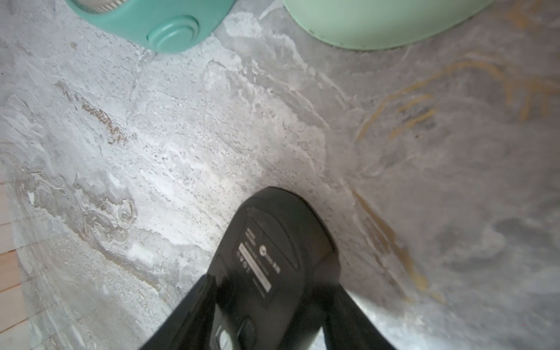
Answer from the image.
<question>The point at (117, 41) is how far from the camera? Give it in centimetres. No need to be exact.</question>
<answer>14 cm</answer>
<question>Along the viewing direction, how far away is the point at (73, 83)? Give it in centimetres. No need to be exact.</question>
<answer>18 cm</answer>
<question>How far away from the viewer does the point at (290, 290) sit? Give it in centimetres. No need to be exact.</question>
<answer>7 cm</answer>
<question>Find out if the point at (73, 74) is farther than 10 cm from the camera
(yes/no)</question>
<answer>yes</answer>
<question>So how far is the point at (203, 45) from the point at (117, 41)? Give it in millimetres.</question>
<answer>83 mm</answer>
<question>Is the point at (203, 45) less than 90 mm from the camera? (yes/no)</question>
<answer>no</answer>
